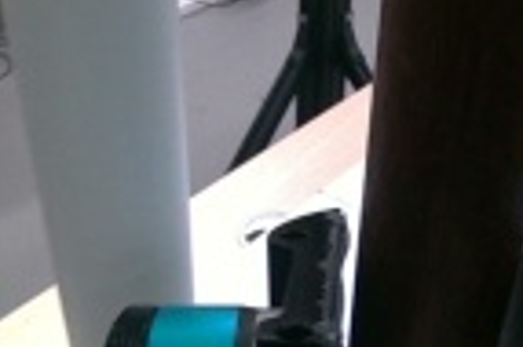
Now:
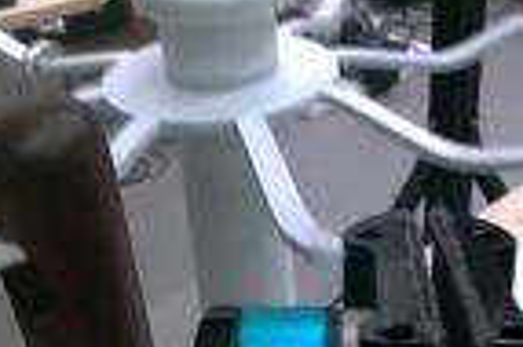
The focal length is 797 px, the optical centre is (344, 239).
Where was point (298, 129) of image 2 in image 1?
[158, 30]
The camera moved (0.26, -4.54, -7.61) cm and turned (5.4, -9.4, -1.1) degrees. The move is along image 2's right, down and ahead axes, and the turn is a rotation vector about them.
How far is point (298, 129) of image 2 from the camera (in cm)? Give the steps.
Match in image 1: (158, 30)
Lens distortion: small
Corrected for the turn = (158, 30) rotated by (-5.4, 9.4, 1.1) degrees = (297, 110)
Parallax in y = 110 - 129 = -19 px
Pixels from centre = 110 - 239 = -129 px
Depth = (focal length * move down - pixels from centre * move ahead) / parallax = (797 * (-4.54) - (-129) * (-7.61)) / (-19) = (-3618.38 - 981.69) / (-19) = -4600.07 / (-19) = 242.1 cm
